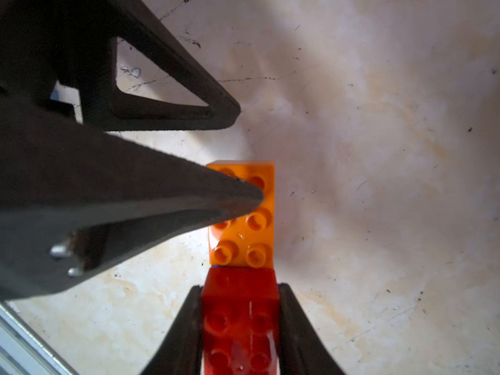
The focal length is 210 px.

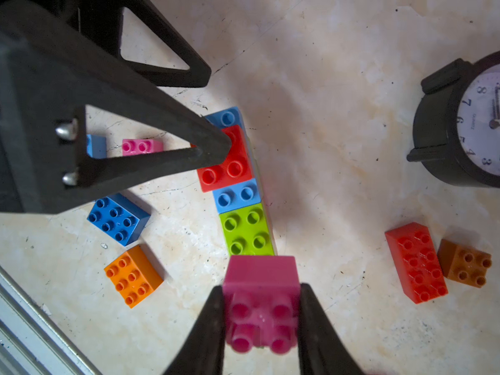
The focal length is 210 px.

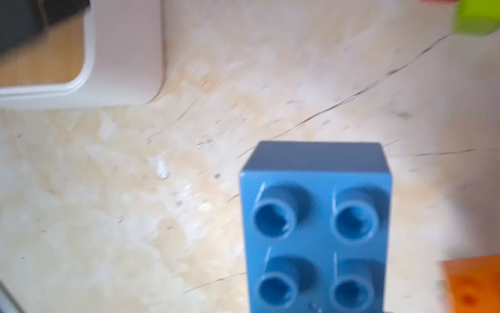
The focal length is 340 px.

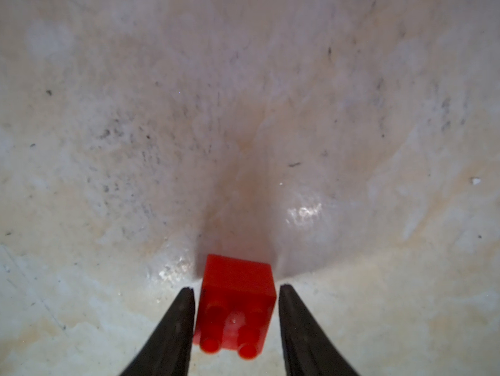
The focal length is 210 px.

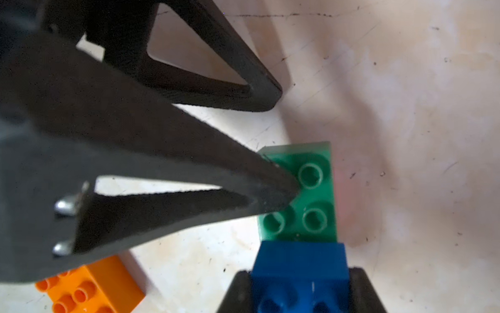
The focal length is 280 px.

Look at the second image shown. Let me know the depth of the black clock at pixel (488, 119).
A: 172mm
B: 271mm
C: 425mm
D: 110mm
A
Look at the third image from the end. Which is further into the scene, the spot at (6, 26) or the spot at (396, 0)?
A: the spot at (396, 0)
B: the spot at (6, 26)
A
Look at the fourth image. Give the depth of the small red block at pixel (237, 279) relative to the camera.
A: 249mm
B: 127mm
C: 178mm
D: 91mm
D
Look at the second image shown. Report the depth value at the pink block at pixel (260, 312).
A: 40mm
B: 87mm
B
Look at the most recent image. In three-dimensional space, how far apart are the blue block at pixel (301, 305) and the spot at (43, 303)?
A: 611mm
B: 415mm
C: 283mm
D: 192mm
D
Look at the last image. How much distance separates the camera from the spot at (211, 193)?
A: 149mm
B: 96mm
B
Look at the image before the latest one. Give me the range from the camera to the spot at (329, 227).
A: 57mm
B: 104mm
B
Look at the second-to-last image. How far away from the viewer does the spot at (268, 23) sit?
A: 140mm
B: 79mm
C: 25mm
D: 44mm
B
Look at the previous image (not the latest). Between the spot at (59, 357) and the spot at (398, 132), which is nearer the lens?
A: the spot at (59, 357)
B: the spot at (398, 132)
B
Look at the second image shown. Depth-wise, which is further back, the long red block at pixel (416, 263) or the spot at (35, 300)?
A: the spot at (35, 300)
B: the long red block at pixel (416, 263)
A
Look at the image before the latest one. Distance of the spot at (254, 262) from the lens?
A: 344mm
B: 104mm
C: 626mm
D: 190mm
B
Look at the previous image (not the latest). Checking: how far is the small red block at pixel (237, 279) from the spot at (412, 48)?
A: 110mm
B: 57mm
A
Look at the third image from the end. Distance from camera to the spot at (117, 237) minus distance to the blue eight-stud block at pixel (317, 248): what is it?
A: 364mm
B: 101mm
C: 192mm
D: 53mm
C
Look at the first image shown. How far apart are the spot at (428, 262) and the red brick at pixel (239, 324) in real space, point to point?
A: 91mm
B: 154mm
B
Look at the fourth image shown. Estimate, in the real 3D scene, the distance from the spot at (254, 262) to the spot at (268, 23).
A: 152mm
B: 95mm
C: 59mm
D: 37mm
B
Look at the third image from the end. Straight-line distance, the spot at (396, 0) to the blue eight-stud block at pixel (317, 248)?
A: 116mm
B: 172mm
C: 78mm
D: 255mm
B
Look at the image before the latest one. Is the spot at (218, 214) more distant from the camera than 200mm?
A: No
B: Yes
A
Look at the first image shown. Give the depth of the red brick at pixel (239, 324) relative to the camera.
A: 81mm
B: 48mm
A
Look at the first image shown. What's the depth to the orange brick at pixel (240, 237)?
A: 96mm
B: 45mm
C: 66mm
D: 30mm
A
